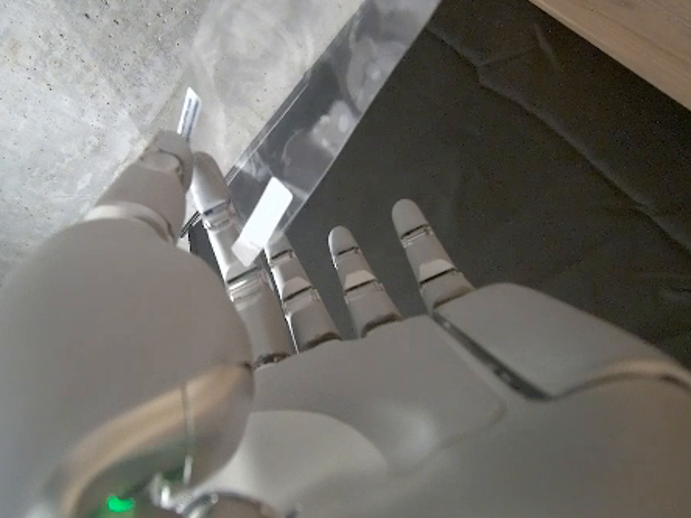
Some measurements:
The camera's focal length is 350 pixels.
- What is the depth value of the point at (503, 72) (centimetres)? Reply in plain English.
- The point at (503, 72) has a depth from the camera of 58.8 cm.
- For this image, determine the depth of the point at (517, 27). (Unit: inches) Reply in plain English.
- The camera is separated from the point at (517, 27) by 23.6 in.
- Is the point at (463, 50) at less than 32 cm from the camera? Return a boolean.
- false
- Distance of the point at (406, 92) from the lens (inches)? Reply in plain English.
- Seen from the camera, the point at (406, 92) lies at a depth of 26.8 in.
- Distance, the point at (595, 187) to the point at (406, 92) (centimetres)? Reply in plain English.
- A string stretched from the point at (595, 187) to the point at (406, 92) would measure 33.7 cm.
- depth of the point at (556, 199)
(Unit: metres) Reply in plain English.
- The z-distance from the camera to the point at (556, 199) is 0.502 m.
